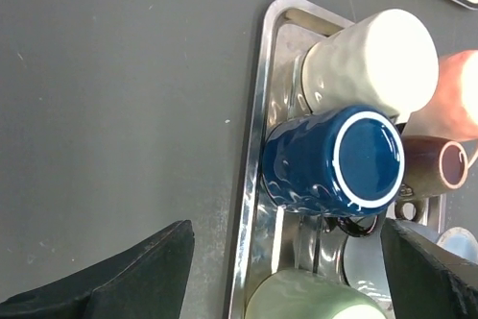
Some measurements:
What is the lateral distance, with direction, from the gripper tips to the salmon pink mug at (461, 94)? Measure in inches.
Right 6.1 inches.
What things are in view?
Several mugs, a metal tray, a grey surface and black gripper fingers.
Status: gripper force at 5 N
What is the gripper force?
5 N
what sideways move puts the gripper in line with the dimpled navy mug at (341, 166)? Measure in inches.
Right 1.5 inches.
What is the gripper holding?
The gripper doesn't appear to be holding anything.
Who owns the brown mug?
I can't tell who owns it from the photo.
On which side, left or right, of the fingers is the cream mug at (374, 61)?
Right.
